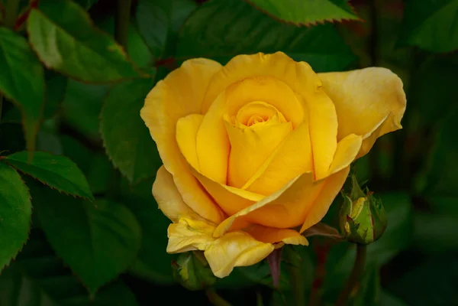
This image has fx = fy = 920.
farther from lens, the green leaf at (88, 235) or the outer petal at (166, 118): the green leaf
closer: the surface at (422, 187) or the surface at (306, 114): the surface at (306, 114)
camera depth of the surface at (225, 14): 357 millimetres
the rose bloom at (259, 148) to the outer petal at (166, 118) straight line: 36 millimetres
